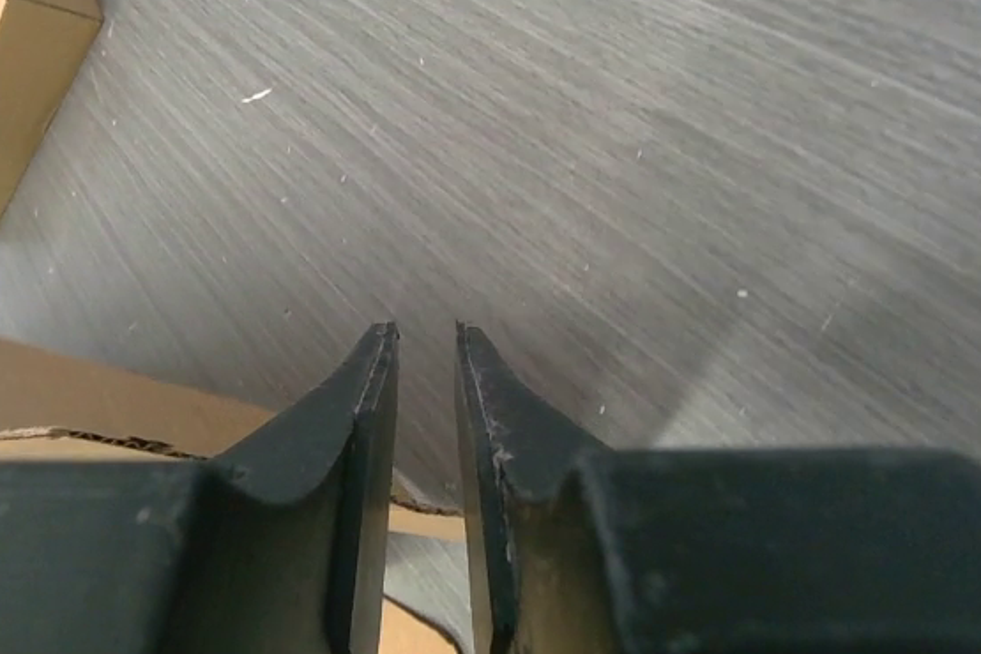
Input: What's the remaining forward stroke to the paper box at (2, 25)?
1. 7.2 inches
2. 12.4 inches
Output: 2
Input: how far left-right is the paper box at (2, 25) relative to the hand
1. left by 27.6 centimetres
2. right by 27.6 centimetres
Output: 1
